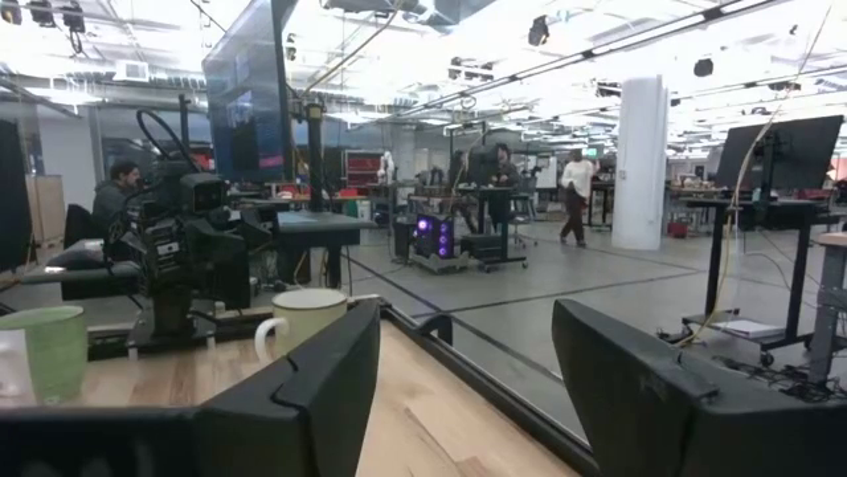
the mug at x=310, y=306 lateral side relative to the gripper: Left.
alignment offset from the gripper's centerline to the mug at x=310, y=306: Left by 149 mm / down by 202 mm.
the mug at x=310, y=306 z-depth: 520 mm.
